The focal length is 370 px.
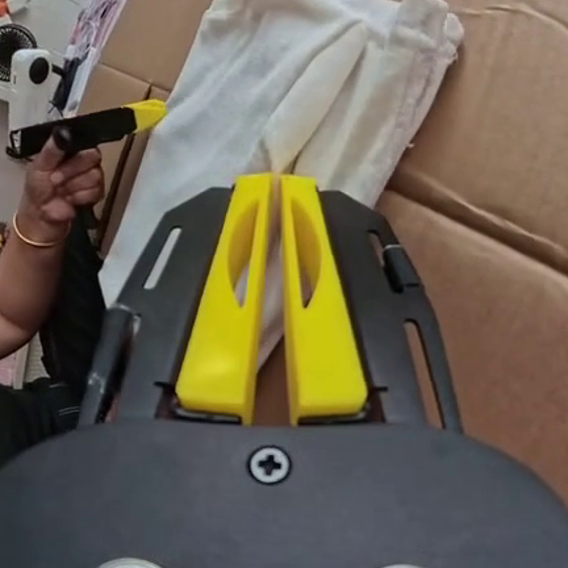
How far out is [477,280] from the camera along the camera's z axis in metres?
0.272

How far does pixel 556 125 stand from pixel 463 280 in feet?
0.463

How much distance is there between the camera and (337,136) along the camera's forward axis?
0.338m

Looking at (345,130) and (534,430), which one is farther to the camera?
(345,130)

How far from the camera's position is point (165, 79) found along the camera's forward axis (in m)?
0.749

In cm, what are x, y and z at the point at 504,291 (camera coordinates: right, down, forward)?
(16.5, 1.3, 25.6)

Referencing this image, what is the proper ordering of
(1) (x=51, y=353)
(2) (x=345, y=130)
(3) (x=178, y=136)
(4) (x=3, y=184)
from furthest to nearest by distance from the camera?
(4) (x=3, y=184), (1) (x=51, y=353), (3) (x=178, y=136), (2) (x=345, y=130)

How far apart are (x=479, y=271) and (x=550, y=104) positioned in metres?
0.143

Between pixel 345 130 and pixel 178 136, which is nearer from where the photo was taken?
pixel 345 130

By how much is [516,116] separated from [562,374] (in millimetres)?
198

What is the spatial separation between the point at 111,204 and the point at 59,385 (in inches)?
32.17

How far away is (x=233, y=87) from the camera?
468 mm

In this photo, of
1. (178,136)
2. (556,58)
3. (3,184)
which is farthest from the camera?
(3,184)

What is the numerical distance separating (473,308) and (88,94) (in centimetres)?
172.2

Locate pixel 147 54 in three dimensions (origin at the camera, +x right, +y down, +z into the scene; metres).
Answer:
(-0.402, -0.645, 0.880)

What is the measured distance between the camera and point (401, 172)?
1.039 ft

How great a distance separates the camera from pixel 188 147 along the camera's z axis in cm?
55.6

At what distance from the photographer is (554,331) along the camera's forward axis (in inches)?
8.98

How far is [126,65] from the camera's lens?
101.4 centimetres

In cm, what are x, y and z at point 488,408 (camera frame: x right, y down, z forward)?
(15.4, 10.3, 26.2)

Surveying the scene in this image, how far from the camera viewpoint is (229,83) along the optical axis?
0.477m

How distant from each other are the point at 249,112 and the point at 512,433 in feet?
1.407

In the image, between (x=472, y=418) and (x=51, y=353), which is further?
(x=51, y=353)
